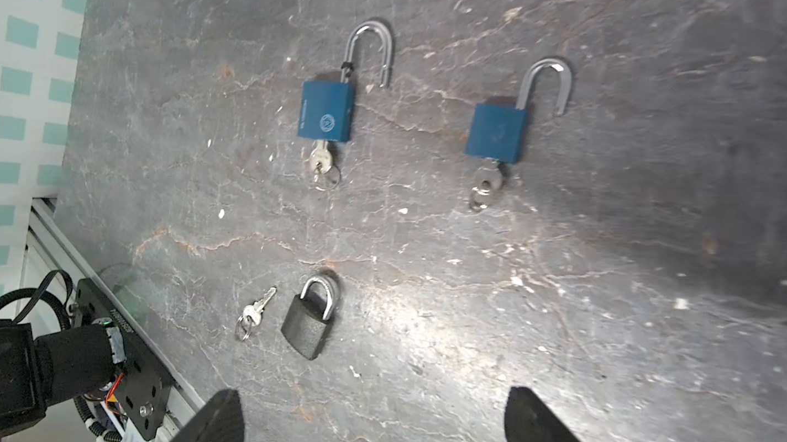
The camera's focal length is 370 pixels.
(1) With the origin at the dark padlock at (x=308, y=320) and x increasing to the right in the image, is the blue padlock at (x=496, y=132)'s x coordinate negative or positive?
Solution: Positive
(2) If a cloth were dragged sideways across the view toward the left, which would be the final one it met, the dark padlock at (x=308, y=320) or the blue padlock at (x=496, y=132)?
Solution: The dark padlock
